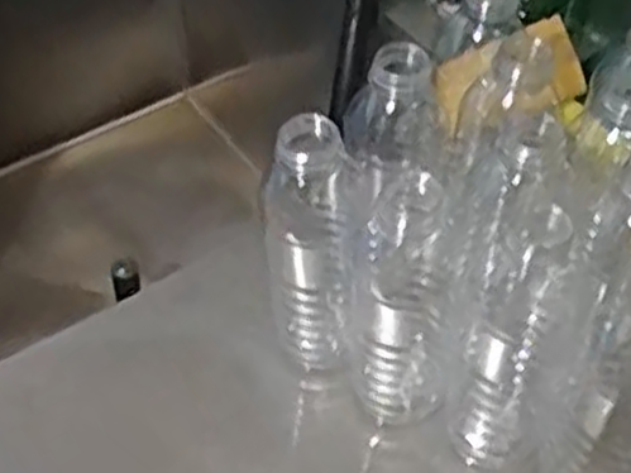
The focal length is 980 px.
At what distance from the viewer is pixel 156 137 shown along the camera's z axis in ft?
3.925

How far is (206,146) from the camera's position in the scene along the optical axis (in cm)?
119.9

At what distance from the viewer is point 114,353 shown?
1.834 ft

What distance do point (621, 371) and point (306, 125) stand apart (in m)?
0.187

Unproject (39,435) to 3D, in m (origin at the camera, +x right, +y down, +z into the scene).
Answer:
(-0.147, 0.106, 0.521)

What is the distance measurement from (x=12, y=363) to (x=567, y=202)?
324 millimetres

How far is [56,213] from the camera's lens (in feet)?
3.887

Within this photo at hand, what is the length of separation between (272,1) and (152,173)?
9.95 inches

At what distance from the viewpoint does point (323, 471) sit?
0.540 meters

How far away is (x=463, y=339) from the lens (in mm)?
551

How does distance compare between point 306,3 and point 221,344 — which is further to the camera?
point 306,3

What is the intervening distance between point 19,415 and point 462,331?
0.249m

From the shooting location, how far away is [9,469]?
0.512 meters

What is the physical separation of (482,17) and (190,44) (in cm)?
72.2

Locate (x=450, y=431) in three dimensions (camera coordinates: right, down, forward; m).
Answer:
(0.076, 0.110, 0.551)

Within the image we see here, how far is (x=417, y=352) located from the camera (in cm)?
55.8

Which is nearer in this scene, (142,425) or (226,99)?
(142,425)

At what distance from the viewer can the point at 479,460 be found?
546 mm

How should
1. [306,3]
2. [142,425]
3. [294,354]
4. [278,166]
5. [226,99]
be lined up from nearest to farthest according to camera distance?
1. [278,166]
2. [142,425]
3. [294,354]
4. [306,3]
5. [226,99]

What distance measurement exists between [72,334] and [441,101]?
25.6cm

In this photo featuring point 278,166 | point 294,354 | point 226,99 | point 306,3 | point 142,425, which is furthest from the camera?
point 226,99

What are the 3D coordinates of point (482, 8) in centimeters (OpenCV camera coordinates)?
(9.2, -12.6, 54.2)
